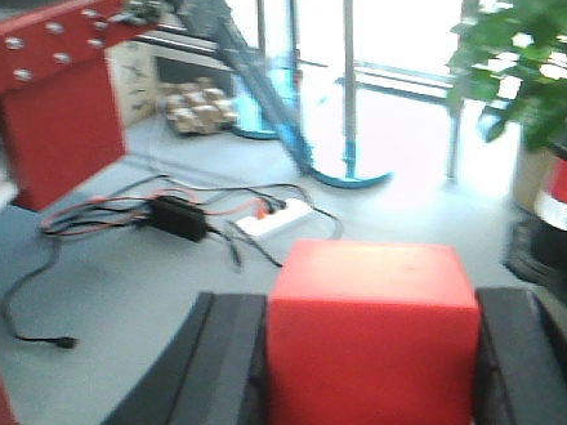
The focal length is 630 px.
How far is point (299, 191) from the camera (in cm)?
201.9
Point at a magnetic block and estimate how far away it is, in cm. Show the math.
Pixel: (373, 327)
Edge pixels: (268, 363), (472, 366)
Span in pixels = √((472 − 268)² + (366 − 363)²) = 204 px
Real span ≈ 3.1 cm
Depth = focal length × real span / span in pixels = 630 × 3.1 / 204 = 9.6 cm
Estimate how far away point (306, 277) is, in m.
0.100
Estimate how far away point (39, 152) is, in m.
1.160
